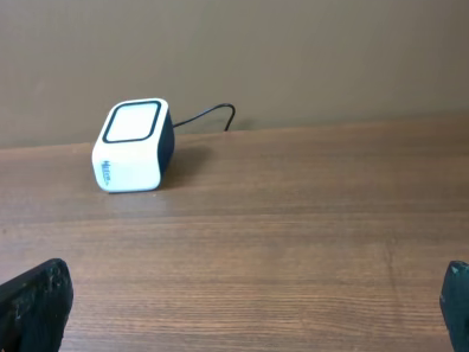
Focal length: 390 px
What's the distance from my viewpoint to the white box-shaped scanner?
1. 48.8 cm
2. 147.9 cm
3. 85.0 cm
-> 1
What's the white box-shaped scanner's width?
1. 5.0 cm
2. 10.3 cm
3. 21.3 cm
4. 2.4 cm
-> 2
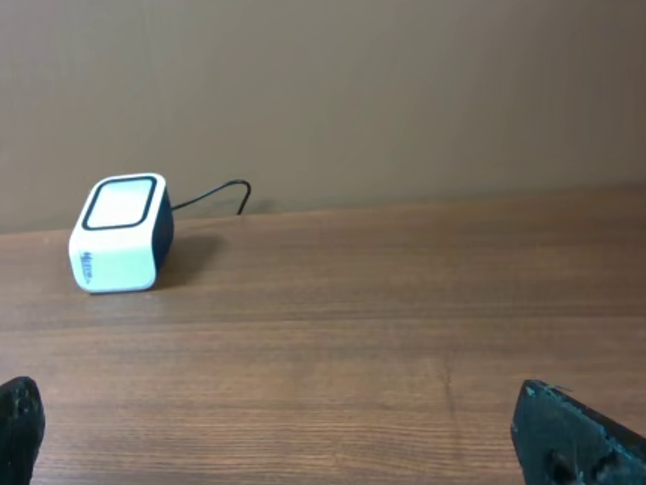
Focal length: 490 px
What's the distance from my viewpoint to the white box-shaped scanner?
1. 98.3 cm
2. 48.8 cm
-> 2
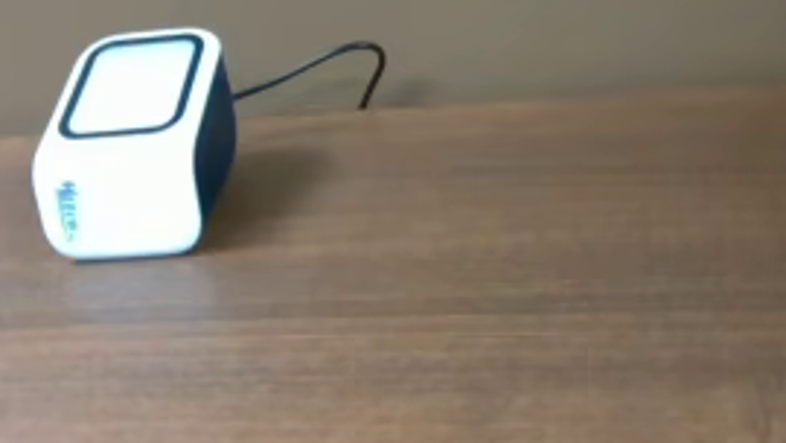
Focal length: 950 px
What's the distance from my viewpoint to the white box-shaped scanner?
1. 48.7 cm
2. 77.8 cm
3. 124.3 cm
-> 1
